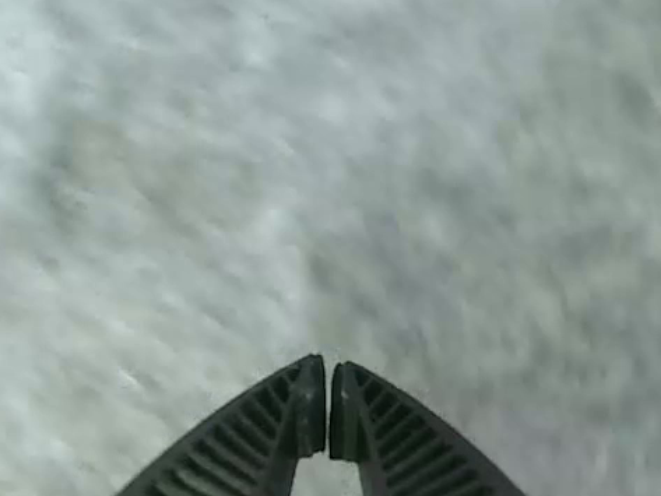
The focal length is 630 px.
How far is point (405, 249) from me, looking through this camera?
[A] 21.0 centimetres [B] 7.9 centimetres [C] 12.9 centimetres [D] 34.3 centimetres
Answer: [C]
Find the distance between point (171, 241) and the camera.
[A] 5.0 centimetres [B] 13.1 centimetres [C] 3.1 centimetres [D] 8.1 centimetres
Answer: [B]
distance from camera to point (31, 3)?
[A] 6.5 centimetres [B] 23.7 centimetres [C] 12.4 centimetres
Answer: [C]
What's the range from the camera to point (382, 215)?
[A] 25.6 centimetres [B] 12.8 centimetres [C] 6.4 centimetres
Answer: [B]
